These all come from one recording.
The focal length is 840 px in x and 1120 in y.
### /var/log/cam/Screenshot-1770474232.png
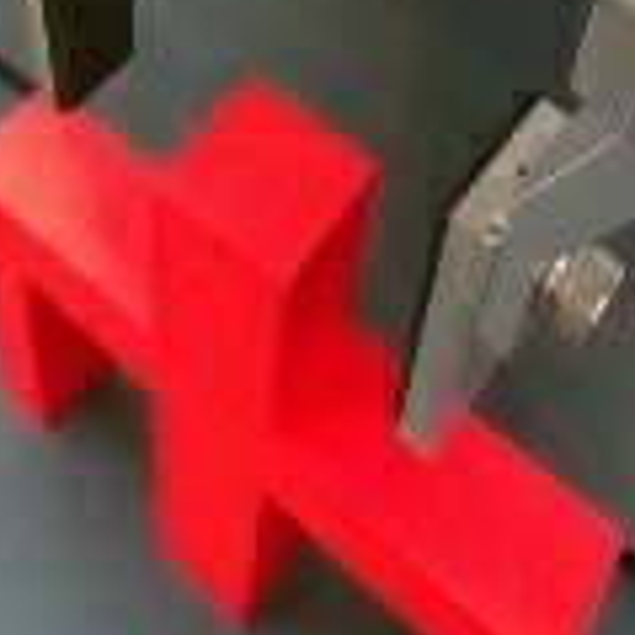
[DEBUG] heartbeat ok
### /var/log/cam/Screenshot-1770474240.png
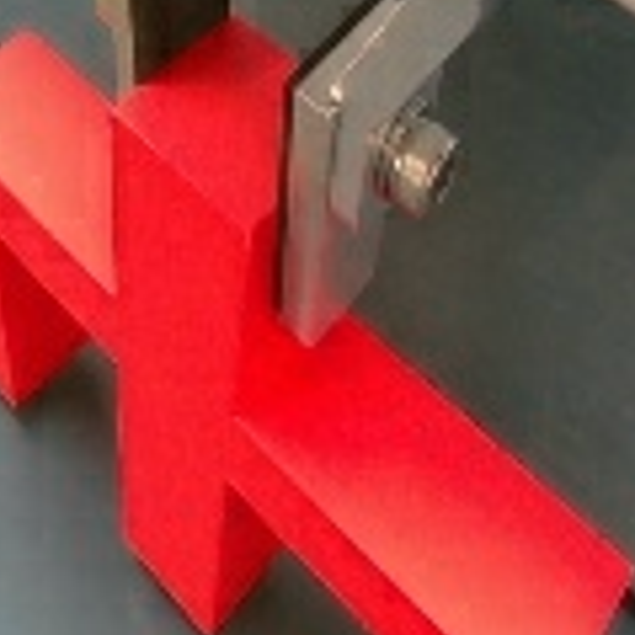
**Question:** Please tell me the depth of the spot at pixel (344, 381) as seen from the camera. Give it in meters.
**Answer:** 0.158 m

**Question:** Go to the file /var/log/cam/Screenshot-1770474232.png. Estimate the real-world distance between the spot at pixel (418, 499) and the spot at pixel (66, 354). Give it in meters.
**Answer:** 0.113 m

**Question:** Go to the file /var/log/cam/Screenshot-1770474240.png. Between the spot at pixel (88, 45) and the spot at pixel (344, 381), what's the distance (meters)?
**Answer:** 0.167 m

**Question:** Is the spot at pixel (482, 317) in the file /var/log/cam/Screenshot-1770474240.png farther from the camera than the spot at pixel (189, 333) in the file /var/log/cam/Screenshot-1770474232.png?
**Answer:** yes

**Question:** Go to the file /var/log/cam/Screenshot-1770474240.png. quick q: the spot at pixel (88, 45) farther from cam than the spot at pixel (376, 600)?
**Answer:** yes

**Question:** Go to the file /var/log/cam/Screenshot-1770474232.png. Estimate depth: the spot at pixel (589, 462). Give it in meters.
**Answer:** 0.239 m

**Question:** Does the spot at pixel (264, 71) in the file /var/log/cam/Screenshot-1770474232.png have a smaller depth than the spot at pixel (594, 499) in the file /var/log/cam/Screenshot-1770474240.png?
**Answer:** no

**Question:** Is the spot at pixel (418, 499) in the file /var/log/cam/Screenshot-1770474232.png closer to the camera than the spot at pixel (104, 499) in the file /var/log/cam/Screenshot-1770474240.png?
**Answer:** yes

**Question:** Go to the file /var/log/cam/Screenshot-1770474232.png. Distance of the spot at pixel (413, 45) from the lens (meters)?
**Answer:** 0.252 m

